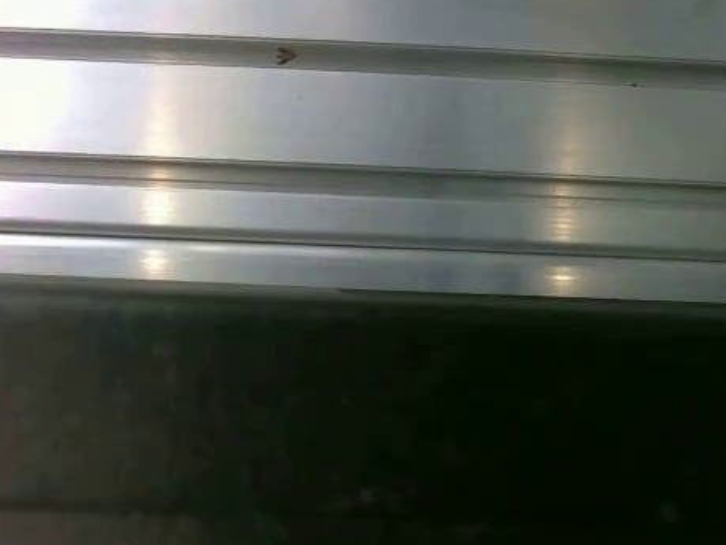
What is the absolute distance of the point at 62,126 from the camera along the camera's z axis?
19.6 cm

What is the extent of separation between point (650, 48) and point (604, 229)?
62 mm

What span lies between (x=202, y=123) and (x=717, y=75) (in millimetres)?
171

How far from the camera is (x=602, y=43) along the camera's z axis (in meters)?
0.207

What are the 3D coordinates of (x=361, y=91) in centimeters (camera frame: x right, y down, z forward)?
(-0.1, -5.9, 20.4)

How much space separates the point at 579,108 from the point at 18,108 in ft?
0.598

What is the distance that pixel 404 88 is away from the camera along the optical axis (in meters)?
0.205

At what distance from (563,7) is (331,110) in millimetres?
84

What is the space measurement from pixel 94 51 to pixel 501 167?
0.450ft

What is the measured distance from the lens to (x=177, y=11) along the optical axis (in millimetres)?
198

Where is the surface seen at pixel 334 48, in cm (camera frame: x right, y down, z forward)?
(-0.9, -7.3, 20.3)

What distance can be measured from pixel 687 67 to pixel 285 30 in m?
0.134

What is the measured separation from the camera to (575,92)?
0.208 meters

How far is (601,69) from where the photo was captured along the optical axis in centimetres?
20.8

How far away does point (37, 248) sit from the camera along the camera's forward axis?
0.196 meters

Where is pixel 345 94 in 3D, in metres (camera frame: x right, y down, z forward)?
(-0.006, -0.058, 0.204)

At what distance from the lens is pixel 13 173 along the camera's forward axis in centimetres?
19.7

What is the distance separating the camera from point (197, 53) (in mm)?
201
